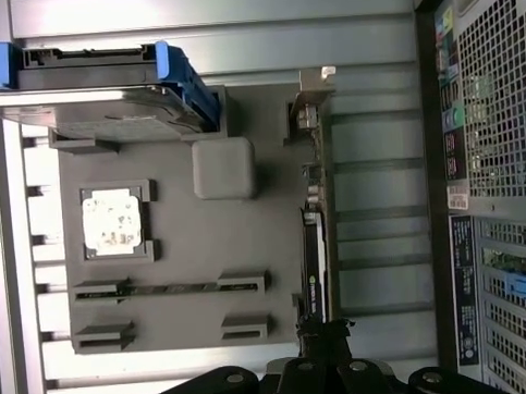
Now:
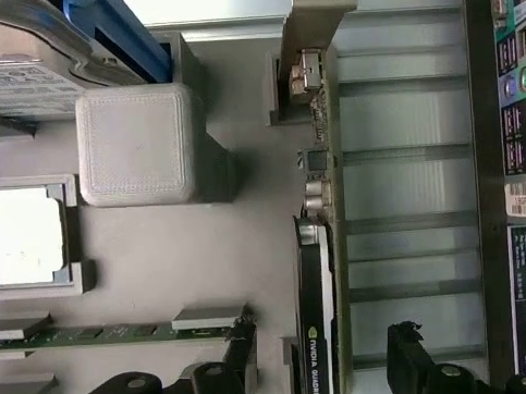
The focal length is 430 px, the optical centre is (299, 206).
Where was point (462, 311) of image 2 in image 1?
[418, 276]
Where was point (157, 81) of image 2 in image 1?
[212, 120]
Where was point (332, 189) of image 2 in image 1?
[325, 191]
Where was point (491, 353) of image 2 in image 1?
[437, 306]
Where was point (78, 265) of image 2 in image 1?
[151, 242]
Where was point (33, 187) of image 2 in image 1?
[119, 188]
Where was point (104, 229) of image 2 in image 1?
[165, 217]
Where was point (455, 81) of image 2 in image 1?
[413, 112]
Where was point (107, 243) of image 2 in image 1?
[167, 227]
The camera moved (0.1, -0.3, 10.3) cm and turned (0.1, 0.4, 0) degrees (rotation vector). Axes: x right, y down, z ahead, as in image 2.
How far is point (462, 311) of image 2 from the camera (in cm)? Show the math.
Same point in image 1: (418, 276)
Lens distortion: small
With the camera's turn undone = (418, 276) rotated by (-0.1, -0.4, 0) degrees = (415, 277)
Disparity in x = 415 - 462 = -47 px
Pixels from centre = 415 - 299 = 116 px
Depth = (focal length × move right - pixels from centre × move ahead) / disparity = (430 × 0.1 - 116 × 10.3) / (-47) = (43 - 1194.8) / (-47) = -1151.8 / (-47) = 24.5 cm
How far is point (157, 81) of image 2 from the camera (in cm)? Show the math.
Same point in image 1: (212, 120)
Lens distortion: small
With the camera's turn undone = (212, 120) rotated by (-0.1, -0.4, 0) degrees = (209, 121)
Disparity in x = 209 - 157 = 52 px
Pixels from centre = 209 - 299 = -90 px
Depth = (focal length × move right - pixels from centre × move ahead) / disparity = (430 × 0.1 - (-90) × 10.3) / 52 = (43 - (-927)) / 52 = 970 / 52 = 18.7 cm
